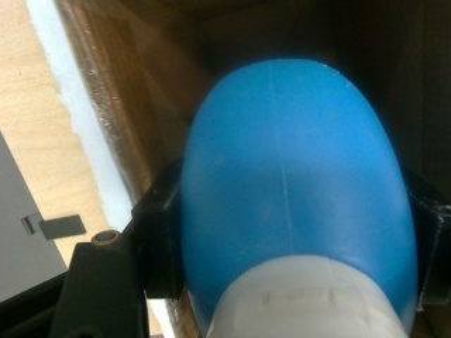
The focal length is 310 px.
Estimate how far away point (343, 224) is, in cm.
6.8
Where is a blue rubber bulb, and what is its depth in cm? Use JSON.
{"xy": [293, 188], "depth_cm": 7.0}
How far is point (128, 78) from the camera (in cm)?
8.8
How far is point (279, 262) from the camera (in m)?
0.063
